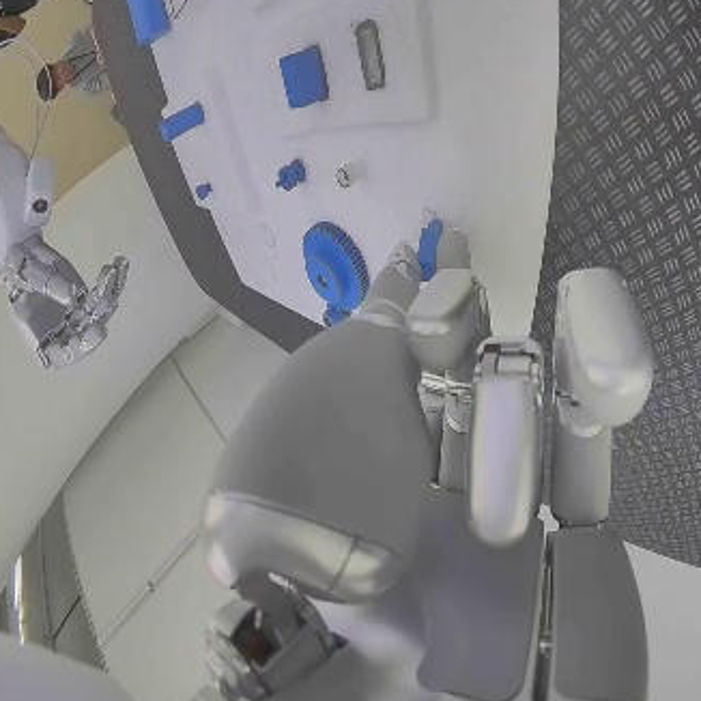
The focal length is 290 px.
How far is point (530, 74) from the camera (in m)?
0.085
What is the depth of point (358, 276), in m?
0.195
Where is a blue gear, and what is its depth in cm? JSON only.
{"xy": [336, 269], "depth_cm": 19.6}
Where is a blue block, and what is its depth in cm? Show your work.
Pixel: (304, 76)
Edges: (298, 52), (311, 104)
Size in pixels = √((311 - 298)² + (104 - 52)²) = 54 px
Real size ≈ 2.2 cm
Depth = focal length · real size / size in pixels = 290 · 2.2 / 54 = 11.8 cm
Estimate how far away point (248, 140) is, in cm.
19.6
